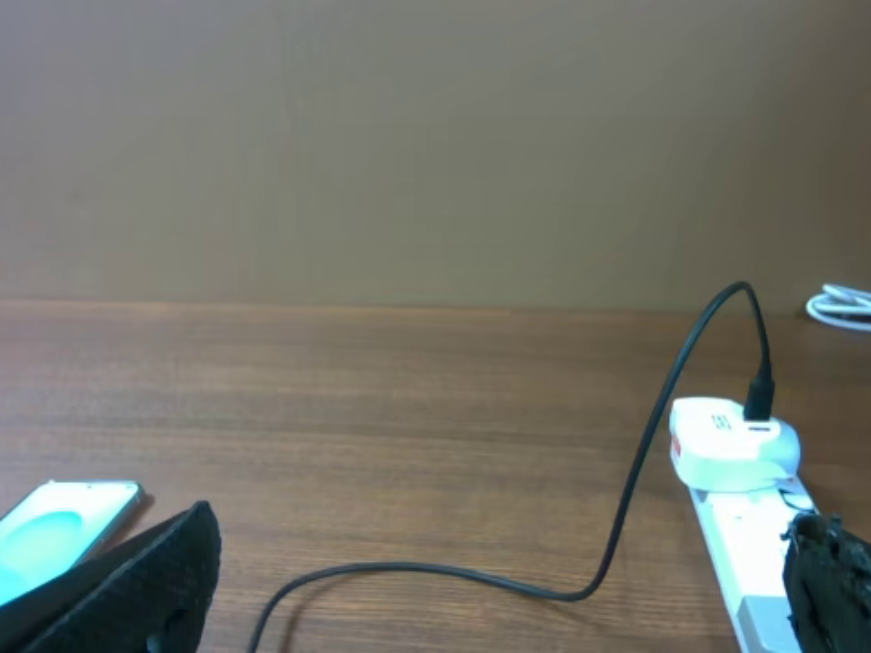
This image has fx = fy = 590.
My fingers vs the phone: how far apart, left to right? Left: 10.2 inches
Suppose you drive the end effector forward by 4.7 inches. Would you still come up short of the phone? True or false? True
